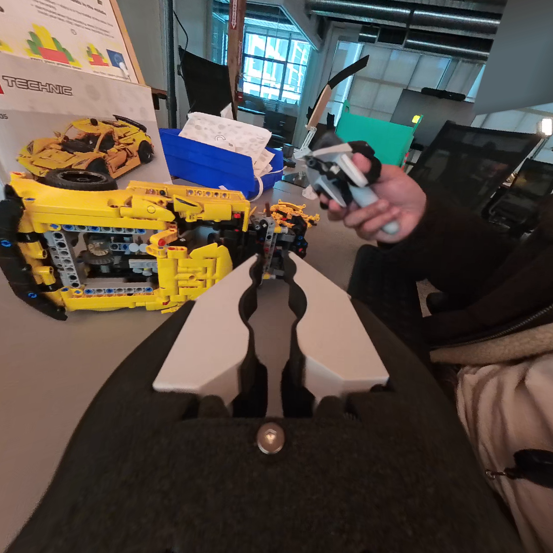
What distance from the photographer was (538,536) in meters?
0.163

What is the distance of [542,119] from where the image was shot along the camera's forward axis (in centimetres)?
438.3

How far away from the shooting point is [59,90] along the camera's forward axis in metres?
0.312

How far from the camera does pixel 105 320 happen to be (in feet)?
0.744

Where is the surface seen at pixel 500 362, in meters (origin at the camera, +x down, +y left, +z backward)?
(0.097, -0.254, -0.263)

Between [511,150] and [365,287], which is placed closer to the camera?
[365,287]

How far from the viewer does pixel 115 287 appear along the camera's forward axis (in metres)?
0.219

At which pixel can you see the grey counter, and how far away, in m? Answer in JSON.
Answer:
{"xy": [75, 374], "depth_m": 0.182}

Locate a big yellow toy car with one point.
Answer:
[125,239]

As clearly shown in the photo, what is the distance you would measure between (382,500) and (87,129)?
1.671 feet

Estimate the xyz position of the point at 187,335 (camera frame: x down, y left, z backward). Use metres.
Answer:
(0.020, 0.030, -0.079)

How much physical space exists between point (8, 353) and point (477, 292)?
0.519 m

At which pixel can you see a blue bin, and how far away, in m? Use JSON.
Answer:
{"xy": [209, 167], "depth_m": 0.572}

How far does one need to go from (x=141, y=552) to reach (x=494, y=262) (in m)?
0.431

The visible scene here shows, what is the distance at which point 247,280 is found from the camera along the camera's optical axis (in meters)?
0.105

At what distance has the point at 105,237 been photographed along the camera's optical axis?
0.685 ft

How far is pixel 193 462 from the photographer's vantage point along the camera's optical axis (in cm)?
4.6

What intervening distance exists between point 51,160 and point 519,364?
0.627m

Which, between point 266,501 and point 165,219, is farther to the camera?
point 165,219

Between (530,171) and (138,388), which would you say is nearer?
(138,388)
